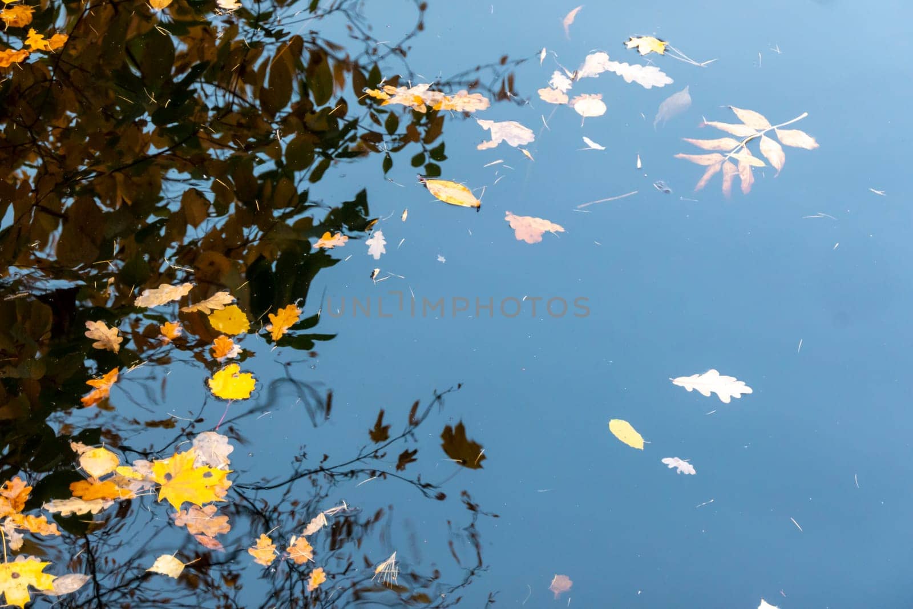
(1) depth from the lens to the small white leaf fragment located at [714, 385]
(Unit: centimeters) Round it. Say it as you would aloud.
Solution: ninety centimetres
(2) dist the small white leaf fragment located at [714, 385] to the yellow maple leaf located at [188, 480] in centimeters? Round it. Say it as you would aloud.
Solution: sixty-five centimetres
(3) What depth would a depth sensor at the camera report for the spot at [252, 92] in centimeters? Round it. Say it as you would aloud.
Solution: ninety-six centimetres
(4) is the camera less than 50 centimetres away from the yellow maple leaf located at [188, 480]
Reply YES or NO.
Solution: NO
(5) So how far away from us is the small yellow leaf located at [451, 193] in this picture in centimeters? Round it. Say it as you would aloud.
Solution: ninety-four centimetres
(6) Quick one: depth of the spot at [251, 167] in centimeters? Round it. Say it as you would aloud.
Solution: ninety-four centimetres
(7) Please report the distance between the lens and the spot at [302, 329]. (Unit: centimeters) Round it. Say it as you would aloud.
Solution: ninety-two centimetres
